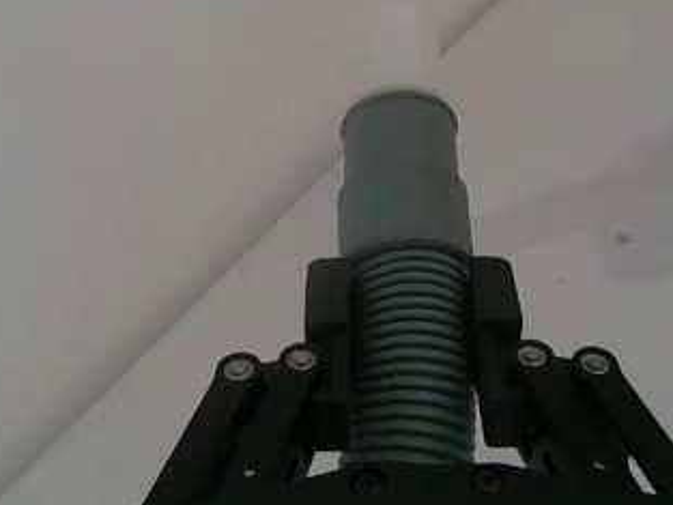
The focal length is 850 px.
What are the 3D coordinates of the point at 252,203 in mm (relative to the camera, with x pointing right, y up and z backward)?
(-42, 25, -430)

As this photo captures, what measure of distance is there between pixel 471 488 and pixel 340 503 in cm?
1.6

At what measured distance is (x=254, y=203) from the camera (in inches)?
16.92

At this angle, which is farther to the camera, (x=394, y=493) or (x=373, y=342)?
(x=373, y=342)

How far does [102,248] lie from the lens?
14.89 inches

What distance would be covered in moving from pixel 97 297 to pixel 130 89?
0.305ft

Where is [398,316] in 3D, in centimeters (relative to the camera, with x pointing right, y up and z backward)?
(1.1, -1.1, -14.5)

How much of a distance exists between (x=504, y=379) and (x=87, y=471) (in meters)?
0.235

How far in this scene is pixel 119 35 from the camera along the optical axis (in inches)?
14.12

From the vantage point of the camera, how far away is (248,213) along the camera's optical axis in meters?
0.425

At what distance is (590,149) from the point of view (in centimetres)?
36.6

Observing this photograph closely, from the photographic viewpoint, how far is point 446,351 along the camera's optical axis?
142mm

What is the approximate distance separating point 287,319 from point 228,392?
214mm

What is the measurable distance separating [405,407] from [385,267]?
26 millimetres

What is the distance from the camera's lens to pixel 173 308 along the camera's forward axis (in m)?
0.396

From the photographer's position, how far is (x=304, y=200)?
41.0 centimetres

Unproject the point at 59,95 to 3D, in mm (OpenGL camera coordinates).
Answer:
(-113, 64, -347)

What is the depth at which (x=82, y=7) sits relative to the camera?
1.126 ft

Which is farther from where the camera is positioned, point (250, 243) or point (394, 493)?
point (250, 243)

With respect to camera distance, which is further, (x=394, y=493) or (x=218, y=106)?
(x=218, y=106)

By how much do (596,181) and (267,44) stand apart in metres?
0.176

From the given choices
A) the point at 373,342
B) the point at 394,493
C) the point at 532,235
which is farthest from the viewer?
the point at 532,235

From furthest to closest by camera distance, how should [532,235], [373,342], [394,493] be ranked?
1. [532,235]
2. [373,342]
3. [394,493]
